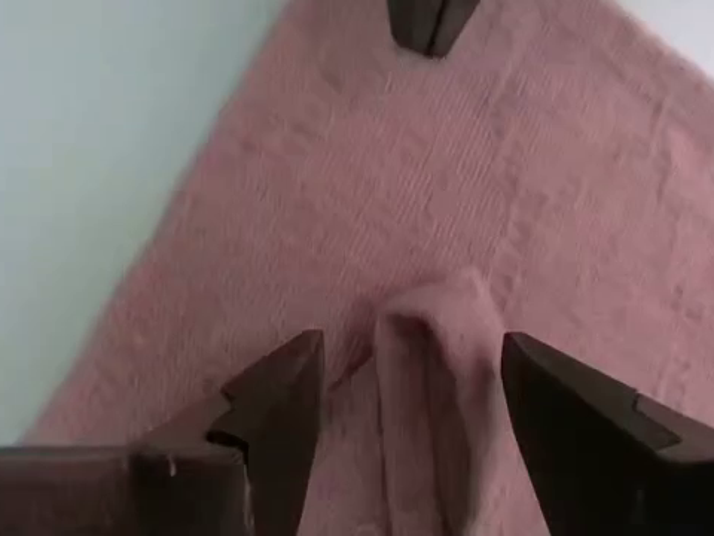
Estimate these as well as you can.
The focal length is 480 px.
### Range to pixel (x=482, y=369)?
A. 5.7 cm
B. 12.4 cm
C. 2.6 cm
B

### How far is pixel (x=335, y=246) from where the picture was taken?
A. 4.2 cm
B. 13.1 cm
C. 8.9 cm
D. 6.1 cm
B

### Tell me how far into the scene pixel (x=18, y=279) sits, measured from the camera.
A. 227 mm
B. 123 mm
B

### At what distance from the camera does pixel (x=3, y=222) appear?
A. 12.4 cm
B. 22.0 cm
A

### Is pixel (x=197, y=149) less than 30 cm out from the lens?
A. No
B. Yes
B

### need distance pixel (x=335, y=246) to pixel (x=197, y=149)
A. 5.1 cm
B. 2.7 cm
A

